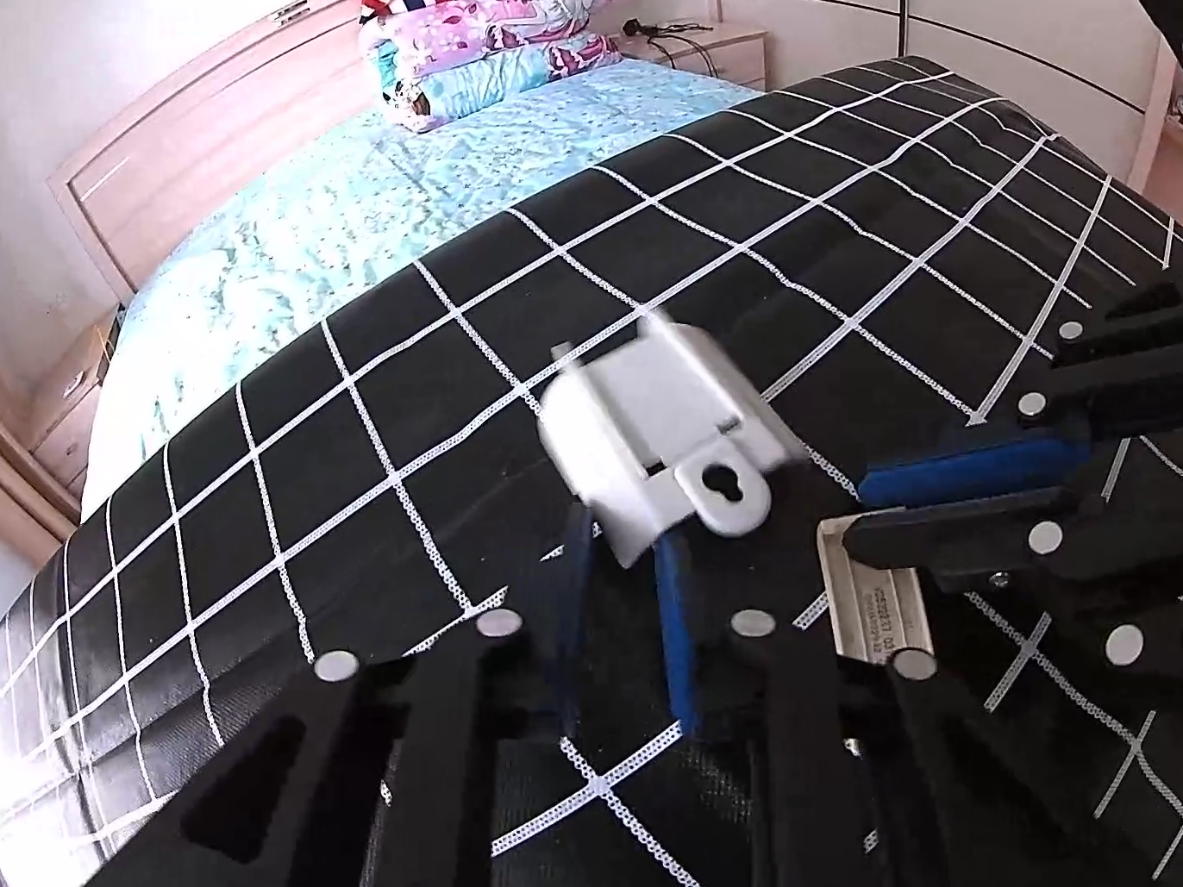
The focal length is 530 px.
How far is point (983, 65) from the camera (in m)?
1.081
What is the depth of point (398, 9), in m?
0.889
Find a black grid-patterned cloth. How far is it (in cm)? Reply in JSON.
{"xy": [350, 458], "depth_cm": 15.6}
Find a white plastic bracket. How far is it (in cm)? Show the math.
Location: (665, 436)
Edge pixels: (577, 497), (747, 380)
Apparent size = √((747 - 577)² + (497 - 380)²) = 206 px
Actual size ≈ 5.0 cm
Depth = focal length · actual size / apparent size = 530 · 5.0 / 206 = 12.9 cm
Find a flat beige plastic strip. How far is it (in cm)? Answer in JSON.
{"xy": [880, 609], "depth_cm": 10.6}
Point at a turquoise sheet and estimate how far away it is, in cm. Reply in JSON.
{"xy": [367, 190], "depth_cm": 93.8}
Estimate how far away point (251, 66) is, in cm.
100.3
